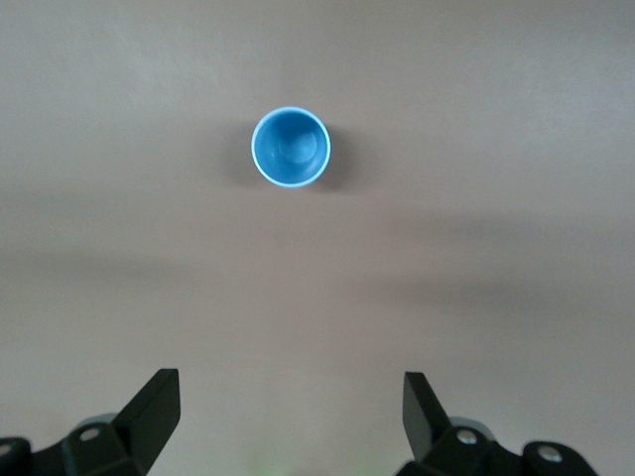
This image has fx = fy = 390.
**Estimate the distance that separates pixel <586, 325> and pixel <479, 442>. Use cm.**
55.7

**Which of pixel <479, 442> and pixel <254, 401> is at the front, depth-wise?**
pixel <479, 442>

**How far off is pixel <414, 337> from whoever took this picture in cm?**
55.2

